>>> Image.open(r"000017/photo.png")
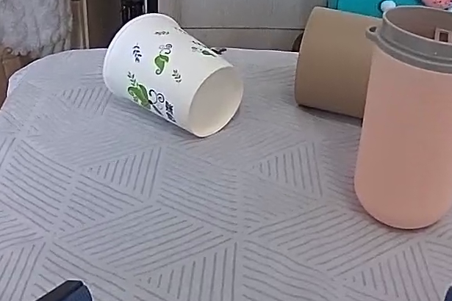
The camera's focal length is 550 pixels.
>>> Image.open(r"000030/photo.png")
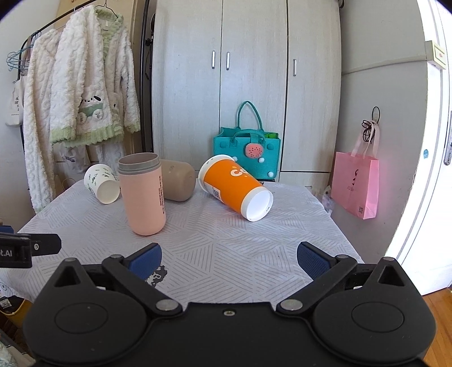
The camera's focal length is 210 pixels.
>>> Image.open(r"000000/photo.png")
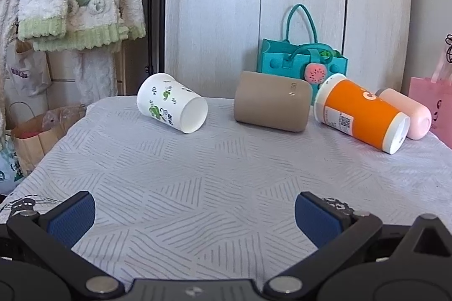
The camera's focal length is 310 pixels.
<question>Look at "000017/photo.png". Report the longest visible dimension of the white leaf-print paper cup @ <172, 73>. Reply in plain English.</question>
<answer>I'd say 101 mm.</answer>
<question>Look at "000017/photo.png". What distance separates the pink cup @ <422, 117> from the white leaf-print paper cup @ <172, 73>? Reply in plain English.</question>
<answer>Looks like 166 mm.</answer>
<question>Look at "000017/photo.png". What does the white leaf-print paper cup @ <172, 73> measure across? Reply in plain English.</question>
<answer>Best guess: 58 mm.</answer>
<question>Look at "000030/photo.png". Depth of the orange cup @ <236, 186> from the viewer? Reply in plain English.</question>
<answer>349 mm from the camera.</answer>
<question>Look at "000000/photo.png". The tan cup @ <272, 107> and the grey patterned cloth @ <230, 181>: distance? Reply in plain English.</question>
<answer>Best guess: 152 mm.</answer>
